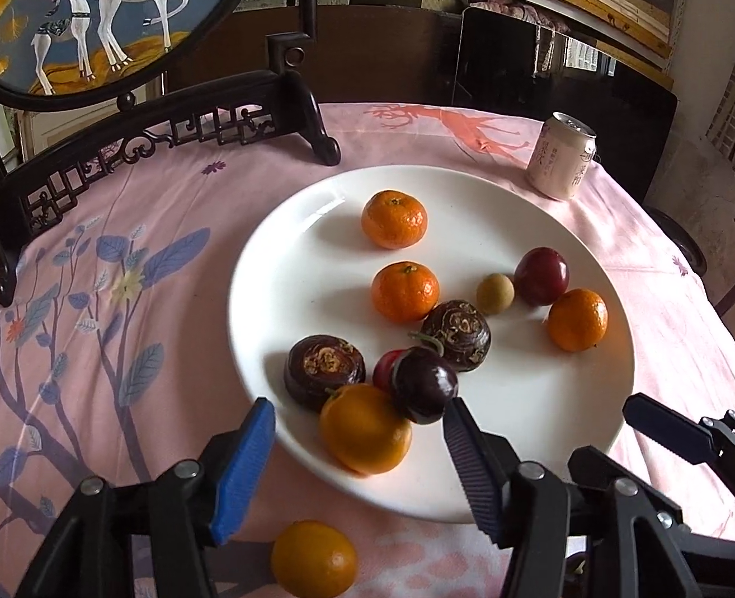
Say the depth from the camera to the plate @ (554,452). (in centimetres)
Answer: 14.9 centimeters.
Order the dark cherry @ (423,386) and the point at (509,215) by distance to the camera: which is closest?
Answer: The dark cherry @ (423,386).
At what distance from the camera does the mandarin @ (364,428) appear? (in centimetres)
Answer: 12.6 centimeters.
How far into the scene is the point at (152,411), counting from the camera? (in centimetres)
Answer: 15.6 centimeters.
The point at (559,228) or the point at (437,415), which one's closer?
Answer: The point at (437,415).
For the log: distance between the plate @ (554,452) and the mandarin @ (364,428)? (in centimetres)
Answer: 10.7 centimeters.
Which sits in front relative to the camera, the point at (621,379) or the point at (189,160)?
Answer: The point at (621,379).
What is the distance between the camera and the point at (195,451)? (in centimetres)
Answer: 14.7 centimeters.
